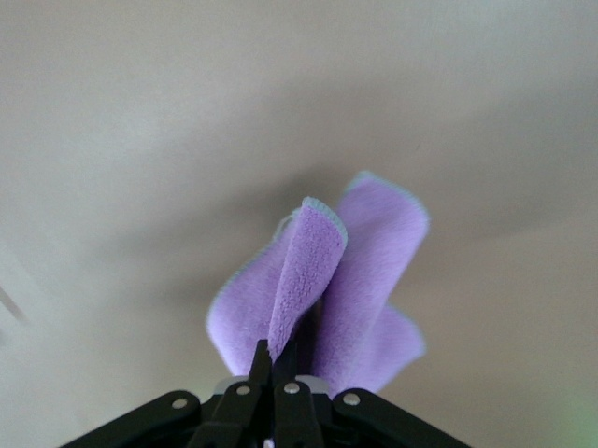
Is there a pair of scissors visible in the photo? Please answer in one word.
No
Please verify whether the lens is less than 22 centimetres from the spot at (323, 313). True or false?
true
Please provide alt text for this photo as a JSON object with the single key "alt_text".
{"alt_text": "A black gripper holding a folded purple cloth in front of a plain pale surface."}
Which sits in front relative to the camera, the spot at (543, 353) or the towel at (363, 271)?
the towel at (363, 271)
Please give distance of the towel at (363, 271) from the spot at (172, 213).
37.6 centimetres
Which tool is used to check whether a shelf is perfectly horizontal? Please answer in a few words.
A spirit level
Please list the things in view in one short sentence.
A purple cloth with a pale blue edge, a black gripper and a plain pale surface are in view.
